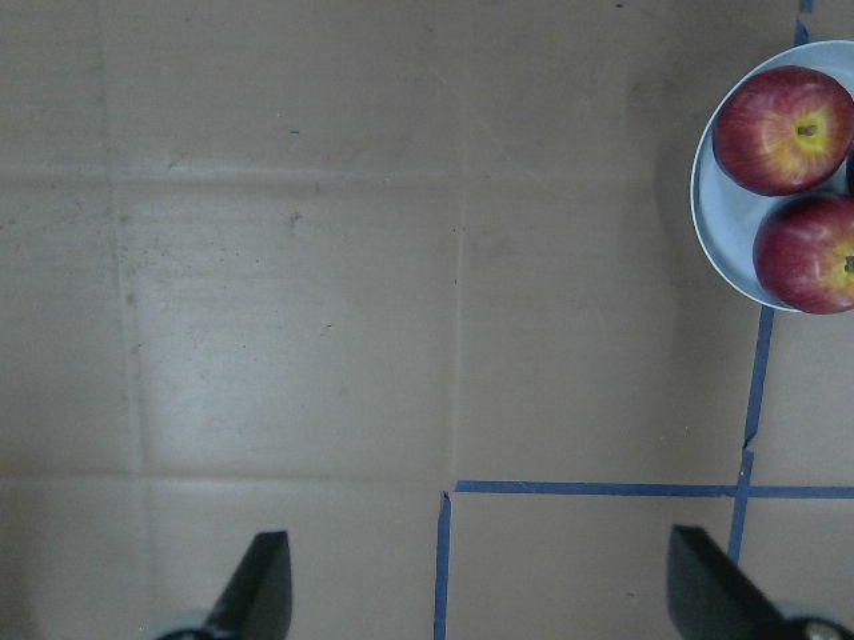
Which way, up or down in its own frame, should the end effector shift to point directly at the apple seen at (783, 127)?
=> Up.
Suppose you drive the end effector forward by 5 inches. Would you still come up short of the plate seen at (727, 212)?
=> Yes.
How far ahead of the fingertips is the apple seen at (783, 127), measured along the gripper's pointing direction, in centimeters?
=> 22.1 centimeters.
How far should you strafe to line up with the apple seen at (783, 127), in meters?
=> Right 0.199 meters.
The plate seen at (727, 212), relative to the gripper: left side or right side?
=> Right.
